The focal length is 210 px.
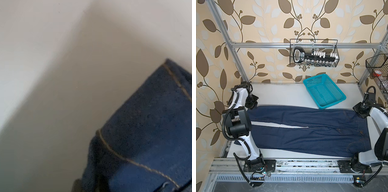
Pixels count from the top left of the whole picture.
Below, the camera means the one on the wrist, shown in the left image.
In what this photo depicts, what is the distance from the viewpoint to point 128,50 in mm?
150

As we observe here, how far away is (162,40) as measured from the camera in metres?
0.146

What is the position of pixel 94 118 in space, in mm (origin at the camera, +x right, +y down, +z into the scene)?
(-1, 16, 165)

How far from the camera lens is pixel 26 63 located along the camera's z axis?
0.159m

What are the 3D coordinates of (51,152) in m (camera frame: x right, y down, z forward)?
(-0.037, 0.043, 0.176)

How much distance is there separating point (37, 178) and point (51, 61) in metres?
0.096

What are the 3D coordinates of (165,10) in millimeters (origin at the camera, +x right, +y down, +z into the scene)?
(49, -57, 141)

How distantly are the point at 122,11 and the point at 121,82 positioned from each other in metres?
0.048

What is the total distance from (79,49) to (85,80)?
0.023m

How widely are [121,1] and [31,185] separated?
0.161 metres

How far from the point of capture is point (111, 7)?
0.473 feet

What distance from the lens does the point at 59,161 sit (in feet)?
0.581

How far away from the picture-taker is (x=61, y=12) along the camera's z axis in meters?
0.148

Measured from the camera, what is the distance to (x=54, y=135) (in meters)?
0.172

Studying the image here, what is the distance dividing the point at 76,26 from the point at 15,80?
64 mm

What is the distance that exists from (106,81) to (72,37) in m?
0.040

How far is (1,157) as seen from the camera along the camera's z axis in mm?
181

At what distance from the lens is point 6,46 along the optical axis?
0.517 ft
